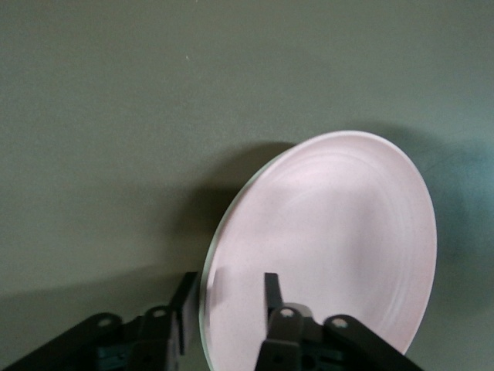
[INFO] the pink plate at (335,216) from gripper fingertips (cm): 9
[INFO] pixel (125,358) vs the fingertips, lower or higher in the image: lower
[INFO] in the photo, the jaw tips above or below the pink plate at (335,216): below
